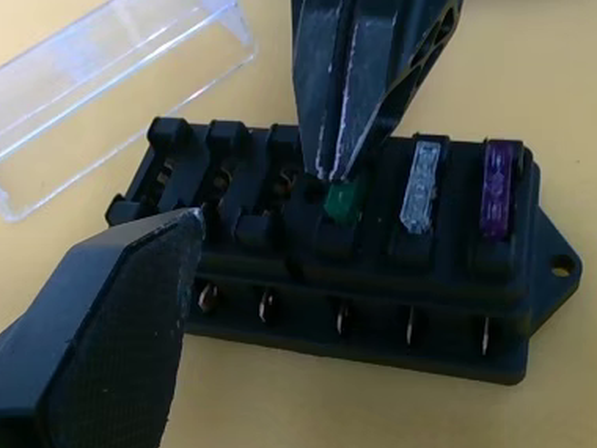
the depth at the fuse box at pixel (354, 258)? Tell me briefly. Somewhere near 12.4 centimeters.
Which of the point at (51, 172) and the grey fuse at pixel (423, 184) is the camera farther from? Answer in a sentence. I'd go with the point at (51, 172).
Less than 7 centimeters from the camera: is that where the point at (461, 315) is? No.
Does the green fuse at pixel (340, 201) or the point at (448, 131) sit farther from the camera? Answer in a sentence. The point at (448, 131) is the more distant one.
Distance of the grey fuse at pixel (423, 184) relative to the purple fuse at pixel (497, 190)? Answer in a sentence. They're about 1.5 centimeters apart.
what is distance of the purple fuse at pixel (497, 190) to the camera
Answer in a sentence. The camera is 11.7 centimeters from the purple fuse at pixel (497, 190).
